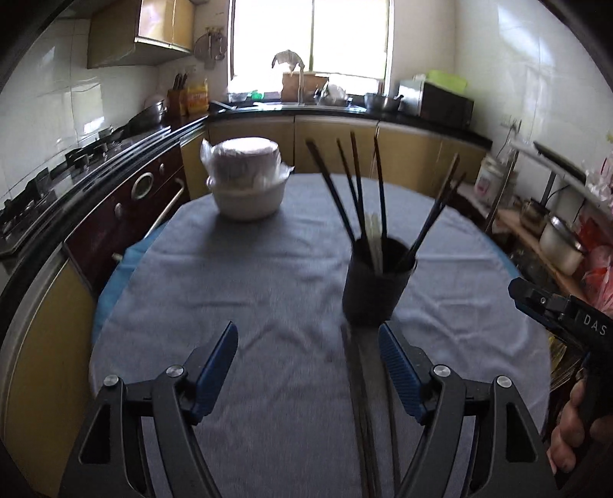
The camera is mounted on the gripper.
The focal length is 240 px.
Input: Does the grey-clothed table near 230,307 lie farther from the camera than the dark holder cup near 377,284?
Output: Yes
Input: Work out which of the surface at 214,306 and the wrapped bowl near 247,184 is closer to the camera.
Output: The surface at 214,306
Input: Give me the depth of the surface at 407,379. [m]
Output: About 0.076 m
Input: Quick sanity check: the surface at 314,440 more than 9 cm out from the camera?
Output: Yes
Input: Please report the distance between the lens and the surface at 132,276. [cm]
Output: About 34.4 cm
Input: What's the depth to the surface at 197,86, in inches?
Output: About 43.9 in
